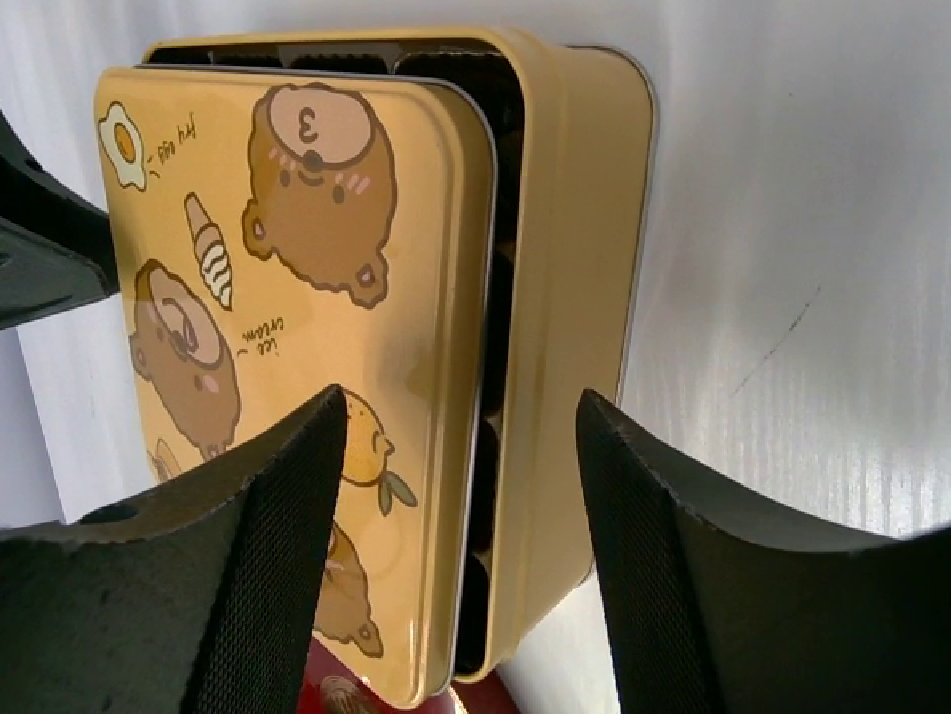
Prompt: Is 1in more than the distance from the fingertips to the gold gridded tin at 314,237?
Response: no

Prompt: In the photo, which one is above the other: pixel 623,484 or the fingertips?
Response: the fingertips

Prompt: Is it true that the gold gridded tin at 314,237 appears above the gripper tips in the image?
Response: yes

